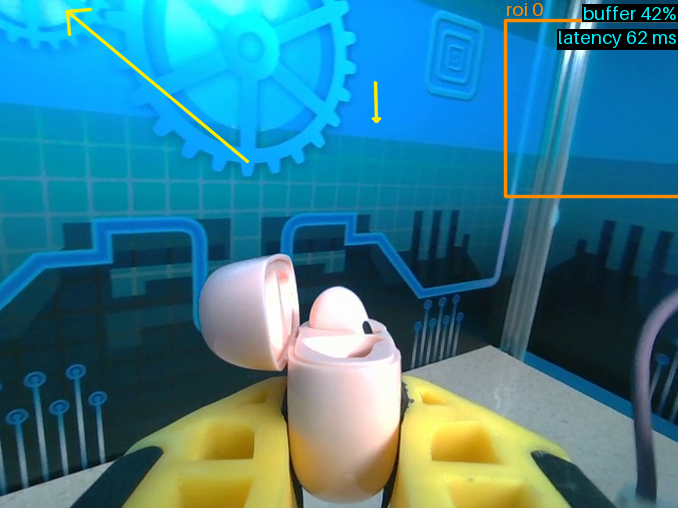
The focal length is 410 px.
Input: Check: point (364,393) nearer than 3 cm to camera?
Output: No
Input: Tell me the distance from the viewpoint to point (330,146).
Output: Approximately 55.8 cm
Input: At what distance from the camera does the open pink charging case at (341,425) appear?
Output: Approximately 6.7 cm
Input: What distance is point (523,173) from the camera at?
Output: Approximately 79.7 cm
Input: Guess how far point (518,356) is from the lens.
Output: Approximately 88.7 cm
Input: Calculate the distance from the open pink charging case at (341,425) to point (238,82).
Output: Approximately 47.9 cm
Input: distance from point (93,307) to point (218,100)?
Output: Approximately 26.9 cm
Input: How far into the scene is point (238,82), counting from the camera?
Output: Approximately 47.3 cm
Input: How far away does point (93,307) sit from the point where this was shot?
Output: Approximately 44.6 cm
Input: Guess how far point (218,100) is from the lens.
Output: Approximately 46.6 cm
